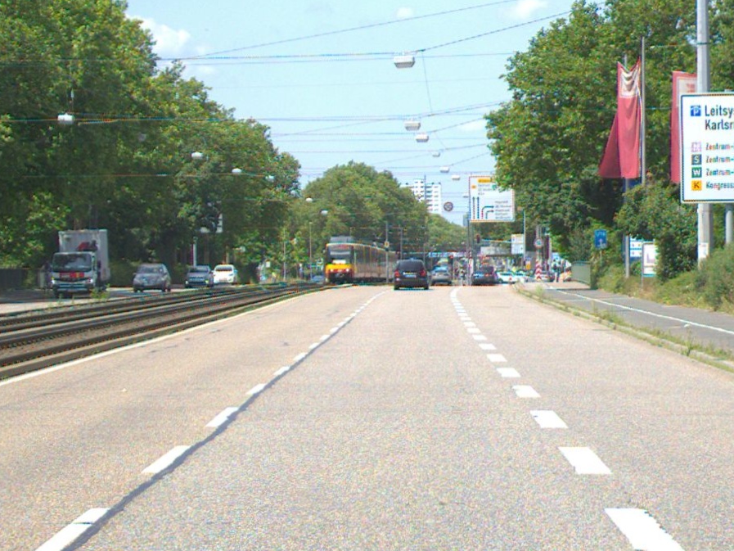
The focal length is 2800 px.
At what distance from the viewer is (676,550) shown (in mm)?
14350

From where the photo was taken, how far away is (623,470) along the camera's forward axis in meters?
19.9

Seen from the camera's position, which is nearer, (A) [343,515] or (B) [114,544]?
(B) [114,544]

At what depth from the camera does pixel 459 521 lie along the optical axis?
16.0 meters

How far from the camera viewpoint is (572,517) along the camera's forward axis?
1623 centimetres

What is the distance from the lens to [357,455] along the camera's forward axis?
21.3 meters

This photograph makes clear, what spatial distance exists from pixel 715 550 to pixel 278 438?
9.48 m

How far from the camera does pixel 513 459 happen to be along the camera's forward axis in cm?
2096

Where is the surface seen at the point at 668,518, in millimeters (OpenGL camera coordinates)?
(1742, -1394, -16129)

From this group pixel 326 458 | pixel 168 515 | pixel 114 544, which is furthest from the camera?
pixel 326 458

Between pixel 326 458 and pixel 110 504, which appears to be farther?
pixel 326 458

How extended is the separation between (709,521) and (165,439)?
8.15m

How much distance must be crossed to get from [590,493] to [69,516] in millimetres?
3517

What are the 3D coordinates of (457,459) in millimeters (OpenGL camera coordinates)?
(681, -1378, -21107)

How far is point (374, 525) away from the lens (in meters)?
15.8

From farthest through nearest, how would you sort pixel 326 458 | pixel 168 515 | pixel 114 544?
pixel 326 458 → pixel 168 515 → pixel 114 544

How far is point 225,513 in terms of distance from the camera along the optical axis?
54.2 feet

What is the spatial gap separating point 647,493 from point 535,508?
125 cm

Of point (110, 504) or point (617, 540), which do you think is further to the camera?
point (110, 504)

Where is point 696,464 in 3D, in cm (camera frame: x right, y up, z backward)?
(242, -138, -2051)

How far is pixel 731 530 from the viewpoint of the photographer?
15.4m

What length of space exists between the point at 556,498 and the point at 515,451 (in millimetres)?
4378

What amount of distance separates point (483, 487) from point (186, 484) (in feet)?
6.43
